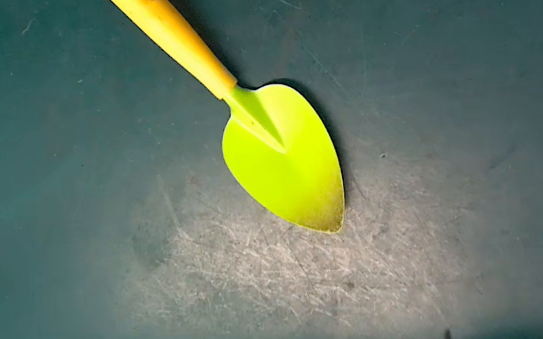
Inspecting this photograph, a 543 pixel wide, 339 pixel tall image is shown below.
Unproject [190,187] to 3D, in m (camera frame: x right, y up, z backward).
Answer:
(-0.055, -0.010, -0.349)

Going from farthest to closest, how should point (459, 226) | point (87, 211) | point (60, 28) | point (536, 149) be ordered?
1. point (87, 211)
2. point (60, 28)
3. point (459, 226)
4. point (536, 149)

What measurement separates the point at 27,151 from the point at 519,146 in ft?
1.153

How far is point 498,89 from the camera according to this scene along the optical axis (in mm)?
280

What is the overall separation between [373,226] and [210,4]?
0.587 feet

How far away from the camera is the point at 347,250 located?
33.0 cm

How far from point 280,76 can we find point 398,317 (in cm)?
17.7

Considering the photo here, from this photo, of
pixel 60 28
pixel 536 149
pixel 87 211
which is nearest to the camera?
pixel 536 149

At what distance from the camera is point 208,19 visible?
12.56 inches

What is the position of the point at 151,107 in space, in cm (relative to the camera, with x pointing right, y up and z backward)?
(-8.2, 4.3, -34.3)

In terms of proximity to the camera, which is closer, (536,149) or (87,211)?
(536,149)

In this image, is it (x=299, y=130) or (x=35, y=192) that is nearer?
(x=299, y=130)

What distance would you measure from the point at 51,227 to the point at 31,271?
0.134ft

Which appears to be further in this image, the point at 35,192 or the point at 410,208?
the point at 35,192

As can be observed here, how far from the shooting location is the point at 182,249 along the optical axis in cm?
36.3

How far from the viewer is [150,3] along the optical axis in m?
0.294

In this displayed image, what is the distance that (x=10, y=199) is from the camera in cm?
39.0

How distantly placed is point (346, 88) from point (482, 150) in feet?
0.315

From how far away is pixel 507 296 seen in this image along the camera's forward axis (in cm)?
30.8

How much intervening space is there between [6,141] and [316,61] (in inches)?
9.57

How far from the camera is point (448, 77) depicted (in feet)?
0.938

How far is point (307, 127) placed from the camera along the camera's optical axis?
0.313m

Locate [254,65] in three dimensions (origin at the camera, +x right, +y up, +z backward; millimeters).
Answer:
(-10, 67, -318)
